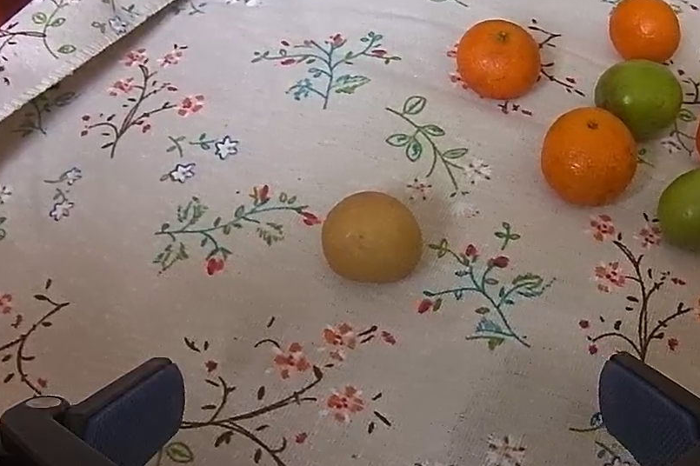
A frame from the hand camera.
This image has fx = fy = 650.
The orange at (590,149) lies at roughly 21 cm from the camera.
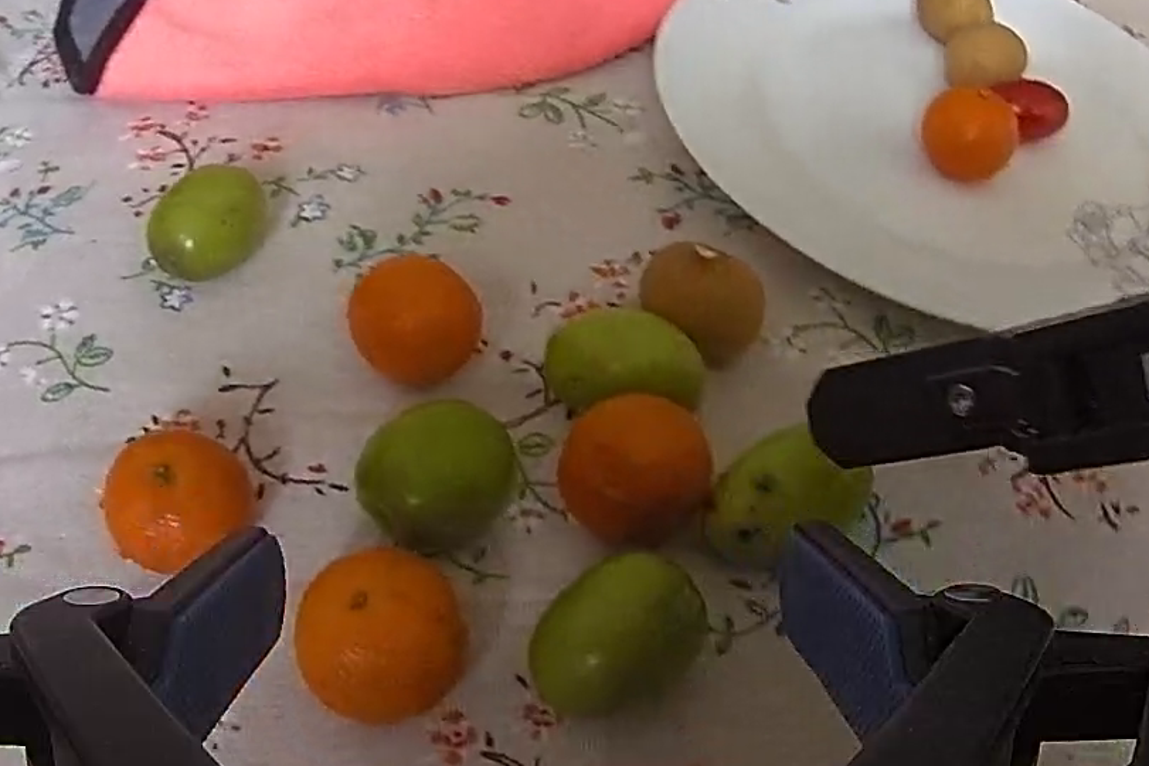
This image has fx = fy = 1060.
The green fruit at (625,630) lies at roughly 19 cm from the camera.
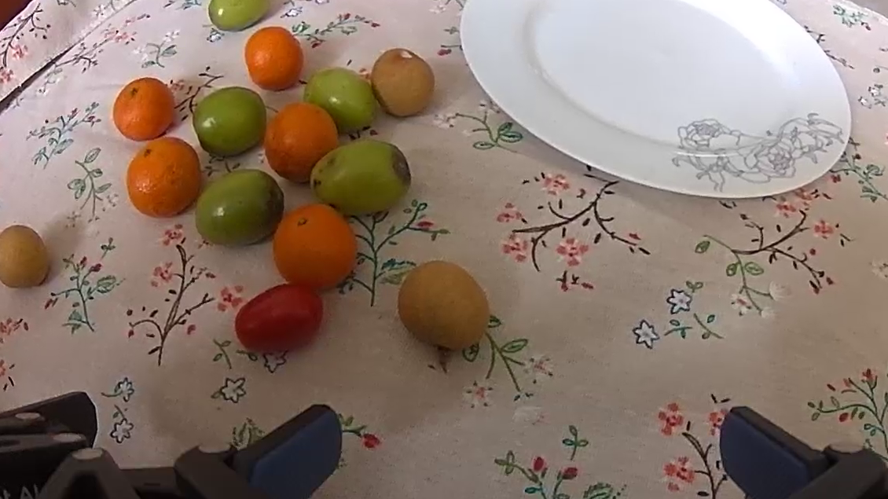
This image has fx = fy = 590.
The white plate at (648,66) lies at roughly 28 cm from the camera.
